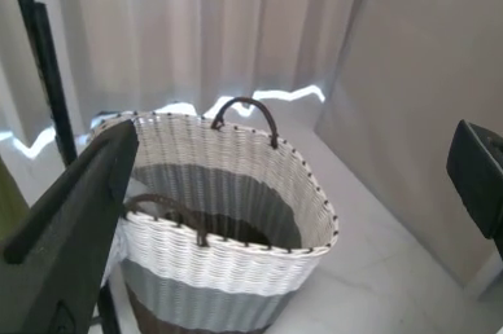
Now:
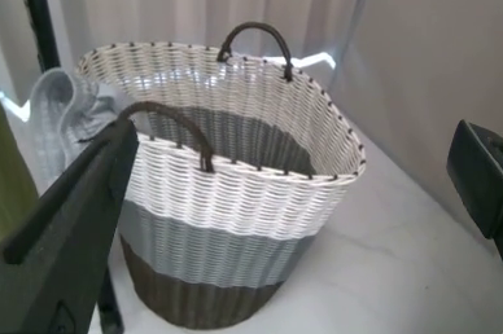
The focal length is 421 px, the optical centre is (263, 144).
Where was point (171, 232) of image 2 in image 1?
[172, 289]
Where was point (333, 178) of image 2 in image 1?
[310, 250]
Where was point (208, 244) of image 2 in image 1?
[204, 299]
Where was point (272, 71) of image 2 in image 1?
[260, 139]
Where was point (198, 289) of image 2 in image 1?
[196, 333]
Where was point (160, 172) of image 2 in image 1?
[162, 244]
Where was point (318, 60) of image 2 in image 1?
[307, 92]
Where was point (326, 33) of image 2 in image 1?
[315, 66]
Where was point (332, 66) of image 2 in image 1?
[321, 99]
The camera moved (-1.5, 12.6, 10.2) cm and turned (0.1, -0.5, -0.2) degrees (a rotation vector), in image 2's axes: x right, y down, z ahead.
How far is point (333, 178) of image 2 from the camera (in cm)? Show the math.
In image 1: (310, 250)
Lens distortion: small
With the camera's turn undone = (310, 250) rotated by (-0.1, 0.5, 0.2) degrees = (313, 251)
Disparity in y = 251 - 178 = 73 px
Pixels from centre = 251 - 144 = 107 px
Depth = (focal length * move down - pixels from centre * move ahead) / disparity = (421 * 12.6 - 107 * 10.2) / 73 = (5304.6 - 1091.4) / 73 = 4213.2 / 73 = 57.7 cm
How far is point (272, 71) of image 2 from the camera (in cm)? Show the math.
In image 1: (260, 139)
Lens distortion: small
With the camera's turn undone = (260, 139) rotated by (-0.1, 0.5, 0.2) degrees = (264, 140)
Disparity in y = 140 - 71 = 69 px
Pixels from centre = 140 - 144 = -4 px
Depth = (focal length * move down - pixels from centre * move ahead) / disparity = (421 * 12.6 - (-4) * 10.2) / 69 = (5304.6 - (-40.8)) / 69 = 5345.4 / 69 = 77.5 cm
